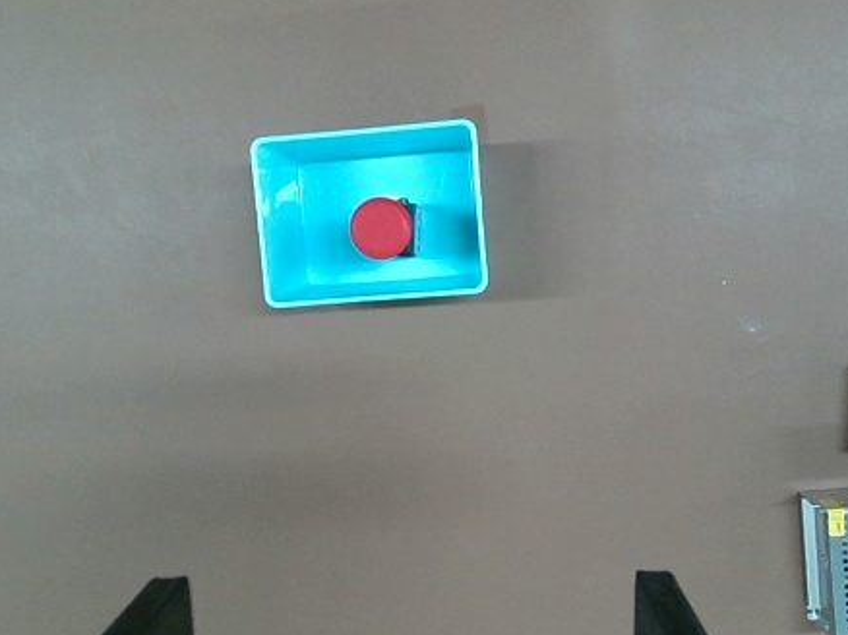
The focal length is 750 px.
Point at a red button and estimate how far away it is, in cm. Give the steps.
Location: (384, 223)
Opposite edges: (351, 228), (413, 228)
Apparent size = 413 - 351 = 62 px
Physical size ~ 3.9 cm
Distance from the camera = focal length * physical size / apparent size = 750 * 3.9 / 62 = 47.2 cm
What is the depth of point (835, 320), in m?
0.526
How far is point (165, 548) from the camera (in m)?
0.578
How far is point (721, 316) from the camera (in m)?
0.532
